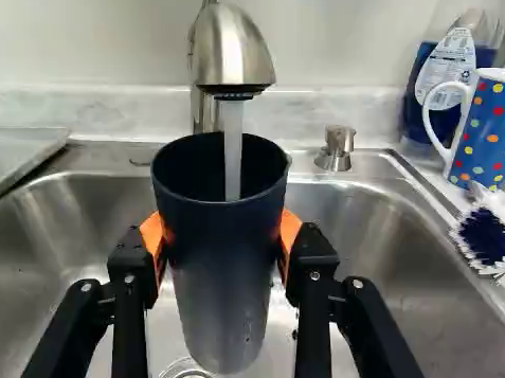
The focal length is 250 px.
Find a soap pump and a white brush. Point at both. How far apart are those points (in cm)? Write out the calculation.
Soap pump: pixel (336, 147), depth ≈ 37.1 cm
White brush: pixel (497, 235), depth ≈ 21.3 cm
Offset in the image plane ≈ 11.3 cm
Depth offset = 37.1 - 21.3 = 15.8 cm
Total distance = sqrt(offset in the image plane^2 + depth offset^2) = sqrt(11.3^2 + 15.8^2) = 19.4 cm
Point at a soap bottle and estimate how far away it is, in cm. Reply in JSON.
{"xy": [452, 64], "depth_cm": 33.3}
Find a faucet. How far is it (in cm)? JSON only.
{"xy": [230, 51], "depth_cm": 14.2}
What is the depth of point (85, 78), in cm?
46.6
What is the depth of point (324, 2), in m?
0.379
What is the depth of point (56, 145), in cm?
41.6
